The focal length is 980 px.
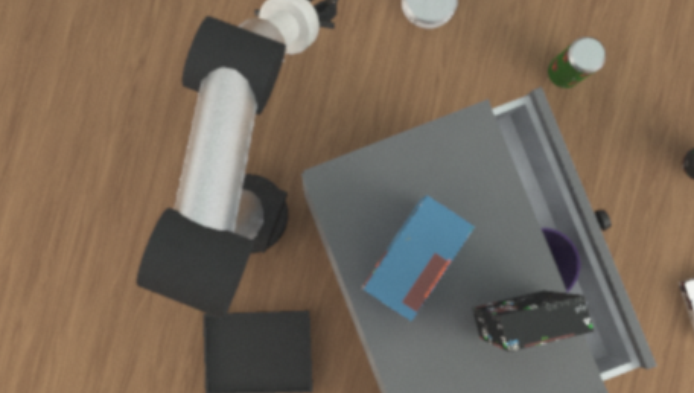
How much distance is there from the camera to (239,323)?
1512 millimetres

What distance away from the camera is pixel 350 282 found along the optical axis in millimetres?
1146

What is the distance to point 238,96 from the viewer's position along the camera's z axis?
1140 millimetres

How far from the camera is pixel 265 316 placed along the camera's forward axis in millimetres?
1514

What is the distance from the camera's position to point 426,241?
107.9cm

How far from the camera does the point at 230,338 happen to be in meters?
1.510

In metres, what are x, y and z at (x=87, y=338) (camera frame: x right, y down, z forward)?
(-0.407, 0.224, 1.505)

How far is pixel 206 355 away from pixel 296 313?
15.4 centimetres

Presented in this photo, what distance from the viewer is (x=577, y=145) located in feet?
5.089

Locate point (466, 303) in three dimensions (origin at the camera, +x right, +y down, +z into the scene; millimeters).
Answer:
(138, 125, 1148)

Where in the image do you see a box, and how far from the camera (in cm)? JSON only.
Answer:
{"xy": [533, 319], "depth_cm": 97.9}

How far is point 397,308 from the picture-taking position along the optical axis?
3.520ft

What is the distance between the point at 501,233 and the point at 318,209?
0.214 meters
